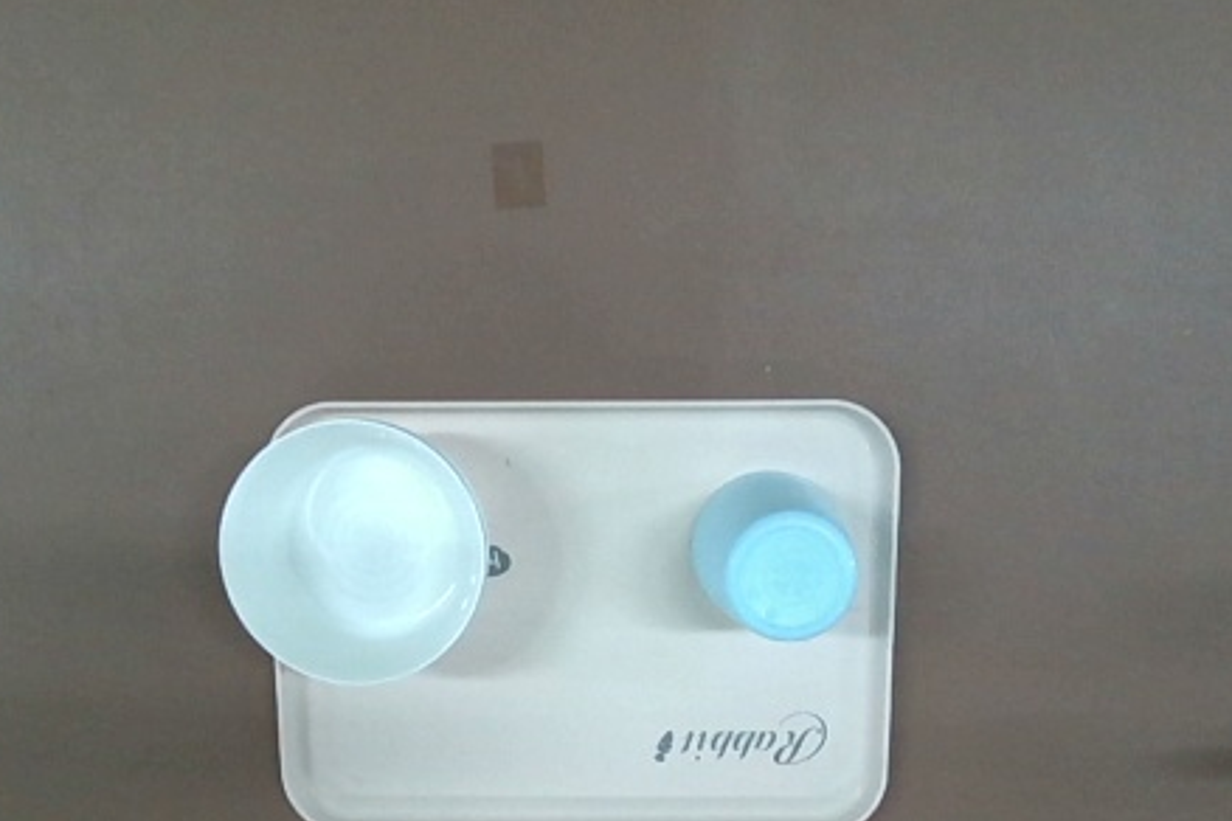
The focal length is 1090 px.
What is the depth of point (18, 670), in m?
0.56
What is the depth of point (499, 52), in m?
0.50
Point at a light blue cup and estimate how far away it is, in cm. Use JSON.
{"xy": [772, 546], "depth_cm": 45.2}
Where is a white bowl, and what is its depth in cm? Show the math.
Pixel: (353, 535)
Opposite edges: (220, 552), (485, 552)
Apparent size = 485 - 220 = 265 px
Actual size ~ 11.8 cm
Depth = focal length * actual size / apparent size = 1090 * 11.8 / 265 = 48.5 cm
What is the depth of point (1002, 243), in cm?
51.2
